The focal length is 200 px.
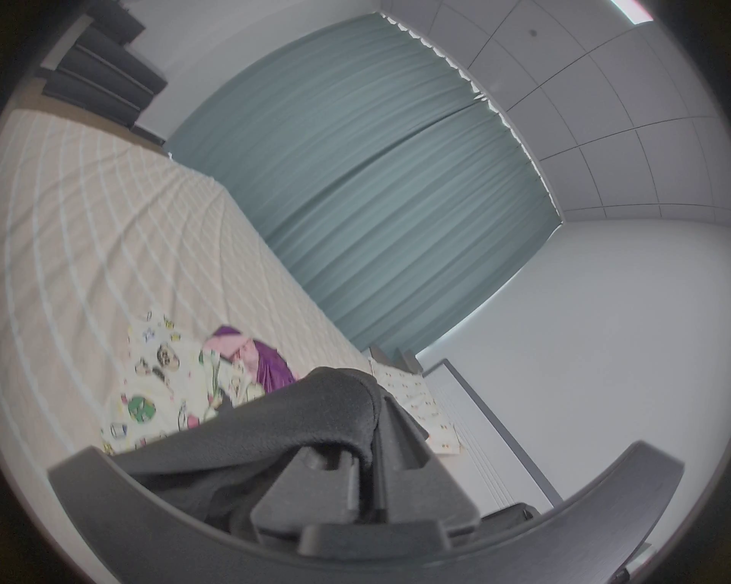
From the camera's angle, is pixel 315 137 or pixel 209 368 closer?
pixel 209 368

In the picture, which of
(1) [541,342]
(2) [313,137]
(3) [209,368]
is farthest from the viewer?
(2) [313,137]

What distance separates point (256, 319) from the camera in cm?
60.0

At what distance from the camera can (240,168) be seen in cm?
131.1

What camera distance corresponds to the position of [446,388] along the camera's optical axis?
116.9 cm

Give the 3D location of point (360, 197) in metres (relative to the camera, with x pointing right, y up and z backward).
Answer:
(-0.031, 0.734, -1.448)

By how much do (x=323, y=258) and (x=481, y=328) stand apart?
55.00 inches

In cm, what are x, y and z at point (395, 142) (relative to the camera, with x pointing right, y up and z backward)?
(24.9, 123.3, -137.0)

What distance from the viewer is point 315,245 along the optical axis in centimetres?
149.9

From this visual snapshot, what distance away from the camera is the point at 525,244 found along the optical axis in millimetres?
1613

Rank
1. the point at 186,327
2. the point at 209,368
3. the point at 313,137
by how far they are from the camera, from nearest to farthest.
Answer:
the point at 209,368, the point at 186,327, the point at 313,137

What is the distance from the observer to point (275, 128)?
4.158 ft

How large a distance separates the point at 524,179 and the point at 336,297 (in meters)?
2.204

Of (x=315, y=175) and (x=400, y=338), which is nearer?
(x=315, y=175)

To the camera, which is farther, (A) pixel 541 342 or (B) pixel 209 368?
(A) pixel 541 342

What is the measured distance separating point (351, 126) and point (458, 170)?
0.978 metres

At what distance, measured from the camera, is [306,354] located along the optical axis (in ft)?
2.405

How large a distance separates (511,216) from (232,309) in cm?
222.2

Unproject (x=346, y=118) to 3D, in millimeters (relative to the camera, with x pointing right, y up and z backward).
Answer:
(-149, 1435, -1303)

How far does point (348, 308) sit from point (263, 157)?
1.462 metres

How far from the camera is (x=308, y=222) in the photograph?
1458 millimetres

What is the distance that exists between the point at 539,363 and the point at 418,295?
1031 mm

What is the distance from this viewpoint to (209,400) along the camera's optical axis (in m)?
0.226
